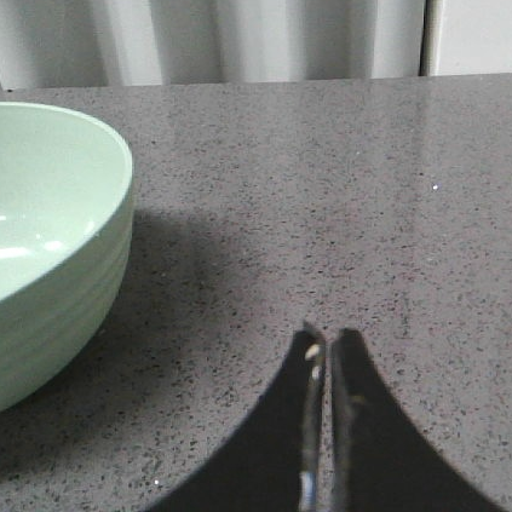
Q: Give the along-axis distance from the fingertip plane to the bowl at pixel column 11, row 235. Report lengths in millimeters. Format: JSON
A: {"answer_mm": 234}
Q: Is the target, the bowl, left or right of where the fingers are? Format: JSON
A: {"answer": "left"}
